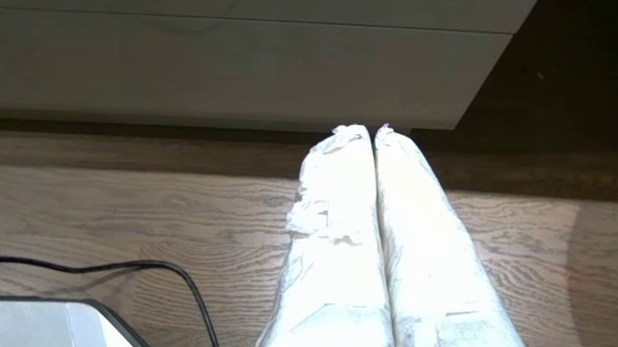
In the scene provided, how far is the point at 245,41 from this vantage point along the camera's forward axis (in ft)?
2.113

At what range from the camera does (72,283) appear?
0.843 metres

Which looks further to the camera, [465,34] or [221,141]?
[221,141]

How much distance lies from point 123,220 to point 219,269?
0.545 ft

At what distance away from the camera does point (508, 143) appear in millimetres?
934

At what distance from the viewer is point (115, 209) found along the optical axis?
881mm

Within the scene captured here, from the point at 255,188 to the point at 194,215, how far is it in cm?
10.1

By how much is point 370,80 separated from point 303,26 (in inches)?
5.42

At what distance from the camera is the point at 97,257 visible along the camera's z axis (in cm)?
85.7

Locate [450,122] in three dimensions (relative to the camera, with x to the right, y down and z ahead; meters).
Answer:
(0.202, -0.072, 0.814)

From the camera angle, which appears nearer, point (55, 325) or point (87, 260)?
point (55, 325)

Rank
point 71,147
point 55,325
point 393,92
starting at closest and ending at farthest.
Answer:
point 55,325 < point 393,92 < point 71,147

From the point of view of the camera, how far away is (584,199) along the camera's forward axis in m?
0.913

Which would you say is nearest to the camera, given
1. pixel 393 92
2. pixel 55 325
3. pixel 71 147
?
pixel 55 325

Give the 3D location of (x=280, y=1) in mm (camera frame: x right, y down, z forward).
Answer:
(-28, -170, 572)

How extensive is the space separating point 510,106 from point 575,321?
35.7 centimetres

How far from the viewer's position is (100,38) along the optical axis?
662 millimetres

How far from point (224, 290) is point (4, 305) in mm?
319

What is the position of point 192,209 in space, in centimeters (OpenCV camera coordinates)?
(-17.6, 5.6, 88.2)

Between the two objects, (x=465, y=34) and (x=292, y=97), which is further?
(x=292, y=97)

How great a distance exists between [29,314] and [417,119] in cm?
54.0

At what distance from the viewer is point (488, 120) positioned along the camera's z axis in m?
0.946

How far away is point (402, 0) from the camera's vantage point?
55.6 cm
